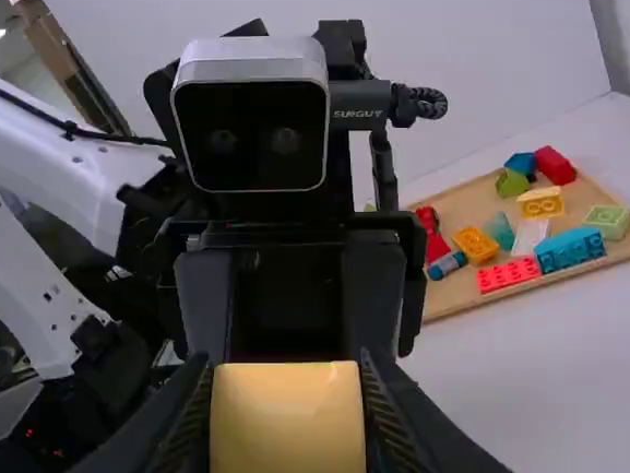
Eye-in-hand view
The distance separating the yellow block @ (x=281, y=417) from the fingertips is 10 millimeters.
